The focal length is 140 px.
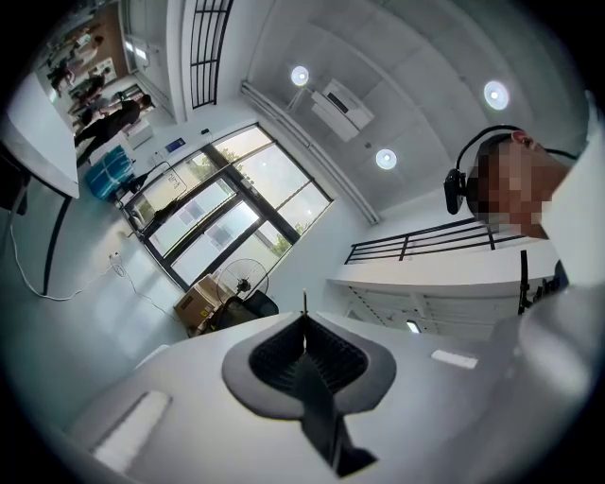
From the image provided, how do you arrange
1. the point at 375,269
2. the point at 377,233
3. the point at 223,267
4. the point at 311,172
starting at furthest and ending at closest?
the point at 311,172, the point at 377,233, the point at 223,267, the point at 375,269

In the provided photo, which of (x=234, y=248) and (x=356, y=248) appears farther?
(x=356, y=248)

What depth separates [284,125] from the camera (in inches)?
137.20

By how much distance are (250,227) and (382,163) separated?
356.8 cm

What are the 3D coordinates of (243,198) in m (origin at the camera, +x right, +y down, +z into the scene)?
(-1.418, -1.038, 3.235)

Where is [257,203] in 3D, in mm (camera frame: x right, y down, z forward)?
(-1082, -929, 3328)

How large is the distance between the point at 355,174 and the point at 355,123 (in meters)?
1.63

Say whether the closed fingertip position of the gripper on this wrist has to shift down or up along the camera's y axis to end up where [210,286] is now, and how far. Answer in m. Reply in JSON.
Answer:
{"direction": "down", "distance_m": 0.748}

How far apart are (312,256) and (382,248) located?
5.383 feet

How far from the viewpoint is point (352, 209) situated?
4.29 metres

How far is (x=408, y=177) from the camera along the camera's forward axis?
129.06 inches

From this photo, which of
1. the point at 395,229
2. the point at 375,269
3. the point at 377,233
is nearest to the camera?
the point at 375,269

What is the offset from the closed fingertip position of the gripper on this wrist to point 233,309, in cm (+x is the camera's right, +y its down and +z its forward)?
(-50.1, 43.8, 81.2)

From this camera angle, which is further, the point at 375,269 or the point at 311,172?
the point at 311,172

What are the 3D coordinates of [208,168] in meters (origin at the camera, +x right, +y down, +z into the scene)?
(-2.288, -1.791, 2.905)

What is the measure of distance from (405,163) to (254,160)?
412.2cm

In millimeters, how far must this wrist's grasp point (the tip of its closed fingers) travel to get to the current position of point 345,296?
3872

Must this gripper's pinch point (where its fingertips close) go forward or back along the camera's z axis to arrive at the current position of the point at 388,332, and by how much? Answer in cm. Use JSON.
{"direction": "back", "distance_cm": 4.3}

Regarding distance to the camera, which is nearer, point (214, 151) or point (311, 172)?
point (214, 151)

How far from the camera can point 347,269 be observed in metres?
3.12

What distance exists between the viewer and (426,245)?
82.10 inches

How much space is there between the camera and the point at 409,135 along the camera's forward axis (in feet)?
8.49

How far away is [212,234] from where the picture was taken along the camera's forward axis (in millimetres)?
2807

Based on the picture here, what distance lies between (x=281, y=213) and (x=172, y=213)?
251.2cm

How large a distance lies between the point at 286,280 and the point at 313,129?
4480mm

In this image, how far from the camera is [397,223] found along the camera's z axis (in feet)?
10.70

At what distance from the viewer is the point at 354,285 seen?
9.087ft
